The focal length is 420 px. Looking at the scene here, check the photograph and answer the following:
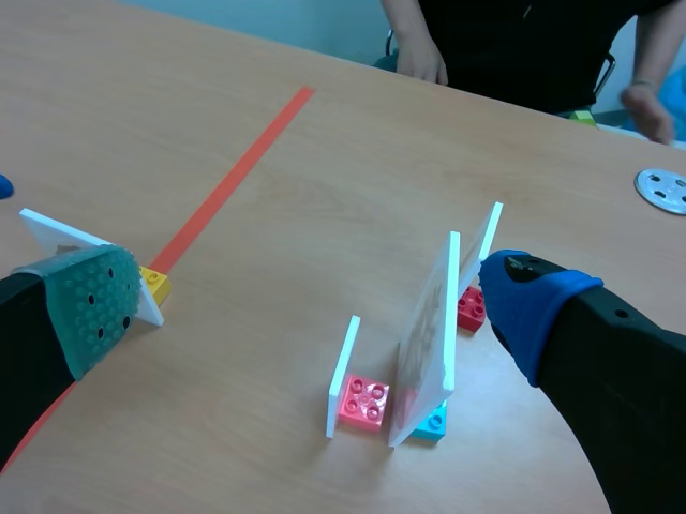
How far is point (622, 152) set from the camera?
54.6cm

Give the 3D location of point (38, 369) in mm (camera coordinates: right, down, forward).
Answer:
(-62, 23, 82)

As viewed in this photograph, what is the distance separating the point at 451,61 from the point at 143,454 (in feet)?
2.51

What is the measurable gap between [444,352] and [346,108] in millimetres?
436

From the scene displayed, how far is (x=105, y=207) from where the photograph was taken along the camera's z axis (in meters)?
0.43

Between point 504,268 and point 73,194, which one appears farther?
point 73,194

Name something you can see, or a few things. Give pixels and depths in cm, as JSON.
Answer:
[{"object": "pink brick", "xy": [366, 403], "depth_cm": 31.3}]

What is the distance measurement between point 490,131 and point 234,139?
0.33 metres

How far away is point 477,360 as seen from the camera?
358 millimetres

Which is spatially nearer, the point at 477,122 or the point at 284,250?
the point at 284,250

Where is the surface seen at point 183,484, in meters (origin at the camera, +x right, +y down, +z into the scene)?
(-0.116, 0.160, 0.289)

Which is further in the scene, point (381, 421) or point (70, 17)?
point (70, 17)

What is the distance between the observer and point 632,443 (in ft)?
0.22

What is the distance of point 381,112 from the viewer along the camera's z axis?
1.836 ft

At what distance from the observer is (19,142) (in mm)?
482

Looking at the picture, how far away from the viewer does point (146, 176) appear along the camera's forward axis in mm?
462

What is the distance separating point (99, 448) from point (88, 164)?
0.32 metres

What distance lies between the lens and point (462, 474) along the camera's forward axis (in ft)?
1.00
